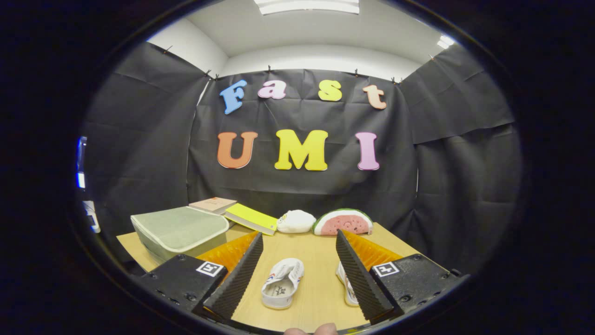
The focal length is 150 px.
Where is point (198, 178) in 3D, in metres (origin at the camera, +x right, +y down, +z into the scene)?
(-0.840, 0.071, 1.002)

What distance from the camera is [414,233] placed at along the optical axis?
2.570 feet

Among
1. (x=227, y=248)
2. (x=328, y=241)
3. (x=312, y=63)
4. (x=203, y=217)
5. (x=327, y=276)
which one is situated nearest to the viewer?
(x=227, y=248)

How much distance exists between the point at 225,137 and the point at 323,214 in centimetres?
98.0

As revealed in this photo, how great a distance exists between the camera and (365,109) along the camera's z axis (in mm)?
1006

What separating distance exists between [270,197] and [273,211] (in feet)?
0.366

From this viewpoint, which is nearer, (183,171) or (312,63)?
(183,171)

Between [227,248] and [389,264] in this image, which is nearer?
[389,264]

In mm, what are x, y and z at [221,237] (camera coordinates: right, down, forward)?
(-244, 229, 360)

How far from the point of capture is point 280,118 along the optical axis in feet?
3.354

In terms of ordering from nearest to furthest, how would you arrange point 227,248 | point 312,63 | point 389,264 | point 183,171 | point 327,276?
1. point 389,264
2. point 227,248
3. point 327,276
4. point 183,171
5. point 312,63

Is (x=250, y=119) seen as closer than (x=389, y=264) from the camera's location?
No

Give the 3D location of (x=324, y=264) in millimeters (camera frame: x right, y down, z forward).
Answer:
(70, 338, 376)

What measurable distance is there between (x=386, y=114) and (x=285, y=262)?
126.1cm

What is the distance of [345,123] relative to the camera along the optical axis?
3.314 ft

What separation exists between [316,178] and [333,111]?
58.0 cm

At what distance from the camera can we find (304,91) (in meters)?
1.031

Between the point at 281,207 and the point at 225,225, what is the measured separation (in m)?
0.609

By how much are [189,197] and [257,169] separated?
2.282 feet

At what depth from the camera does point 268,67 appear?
1060 millimetres

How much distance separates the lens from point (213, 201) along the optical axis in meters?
0.765

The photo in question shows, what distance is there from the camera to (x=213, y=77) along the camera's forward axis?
1.073 m

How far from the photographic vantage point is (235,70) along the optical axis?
3.744 ft
